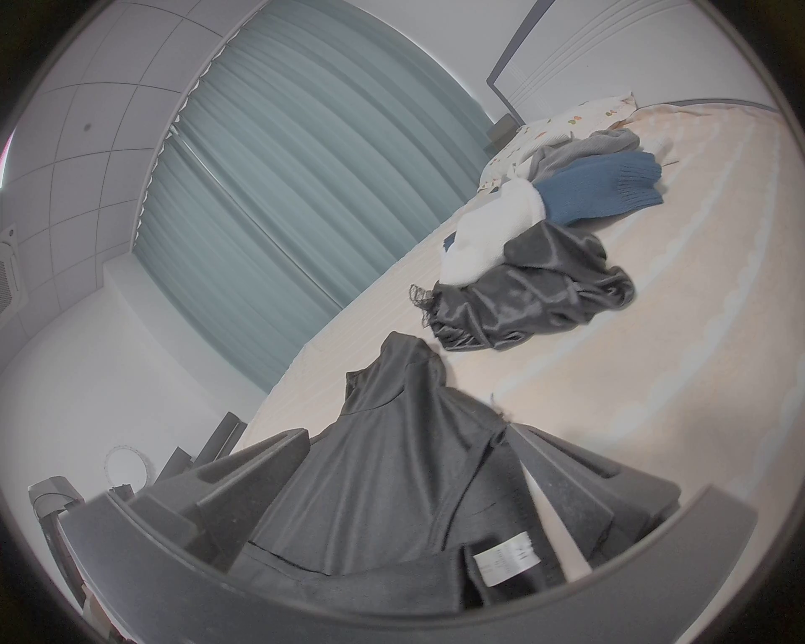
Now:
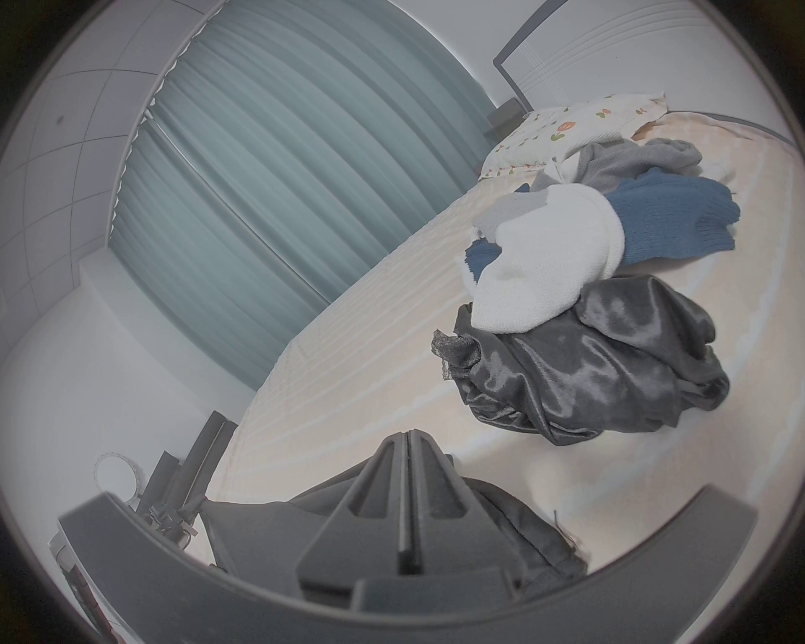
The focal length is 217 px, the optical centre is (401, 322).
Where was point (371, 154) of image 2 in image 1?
[381, 172]
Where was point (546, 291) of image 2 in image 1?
[484, 249]
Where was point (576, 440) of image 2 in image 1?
[510, 344]
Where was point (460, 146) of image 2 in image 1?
[463, 162]
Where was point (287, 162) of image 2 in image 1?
[306, 179]
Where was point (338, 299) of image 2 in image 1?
[351, 303]
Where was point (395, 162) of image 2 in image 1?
[403, 178]
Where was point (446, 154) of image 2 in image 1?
[450, 170]
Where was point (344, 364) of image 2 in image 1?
[353, 345]
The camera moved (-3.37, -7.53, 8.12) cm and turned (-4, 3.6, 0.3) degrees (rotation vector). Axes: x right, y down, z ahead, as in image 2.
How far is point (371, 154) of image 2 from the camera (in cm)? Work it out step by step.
In image 1: (381, 172)
Lens distortion: too large to triangulate
Estimated depth ≈ 107.2 cm
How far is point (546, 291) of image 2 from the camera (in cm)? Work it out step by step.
In image 1: (484, 249)
Lens distortion: too large to triangulate
Estimated depth ≈ 15.0 cm
